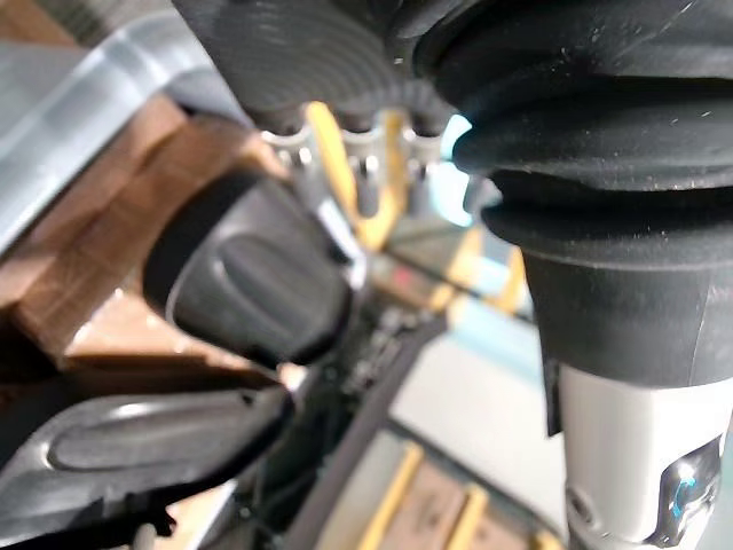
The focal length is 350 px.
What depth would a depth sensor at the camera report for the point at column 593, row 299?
Maybe 6.9 cm.
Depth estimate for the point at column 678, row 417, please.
Estimated at 7.9 cm.
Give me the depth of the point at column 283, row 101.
8.8 cm or so.
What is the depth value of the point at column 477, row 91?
Approximately 6.3 cm.
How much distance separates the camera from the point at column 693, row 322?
Approximately 6.3 cm.
